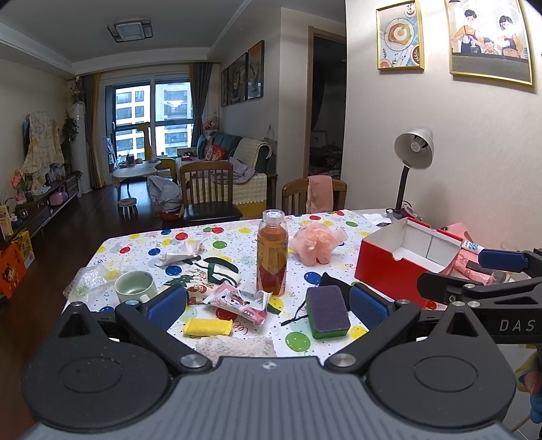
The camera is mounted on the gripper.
Q: To reach the purple-topped green sponge located at (327, 311) starting at the pink snack packet located at (237, 303), which would be the wrong way to move in the image, right or left?
a. left b. right
A: a
Q: Nudging the red box located at (386, 267) so it sits further from the image's vertical centre line means moving it which way, right or left?
a. right b. left
A: a
